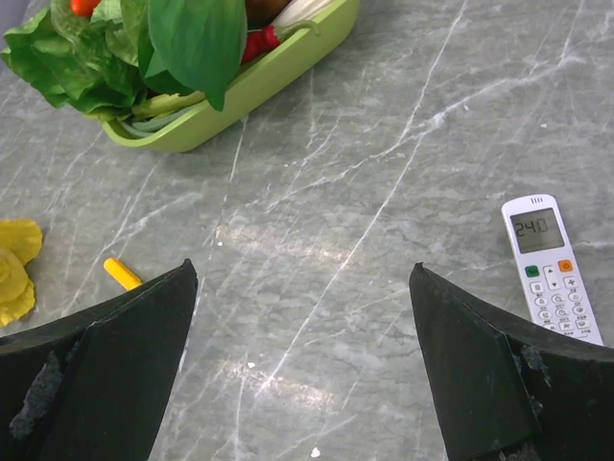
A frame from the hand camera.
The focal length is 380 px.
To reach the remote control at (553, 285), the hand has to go right.
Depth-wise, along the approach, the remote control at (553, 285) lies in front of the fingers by 3.5in.
